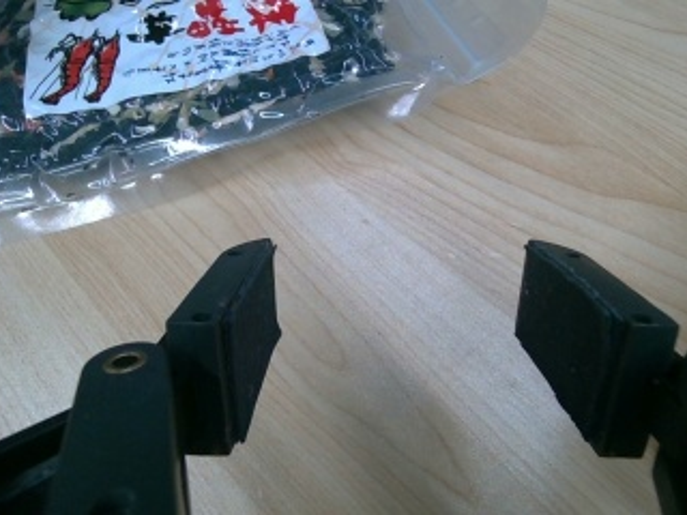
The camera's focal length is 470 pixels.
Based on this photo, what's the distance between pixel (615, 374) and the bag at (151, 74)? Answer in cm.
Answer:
roughly 18.6cm
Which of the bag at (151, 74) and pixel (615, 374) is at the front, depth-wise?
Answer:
pixel (615, 374)
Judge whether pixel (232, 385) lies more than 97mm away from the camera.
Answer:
no
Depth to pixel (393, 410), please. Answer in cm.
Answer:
roughly 13.4cm
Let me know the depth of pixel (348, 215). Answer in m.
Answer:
roughly 0.167m
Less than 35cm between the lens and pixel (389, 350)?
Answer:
yes
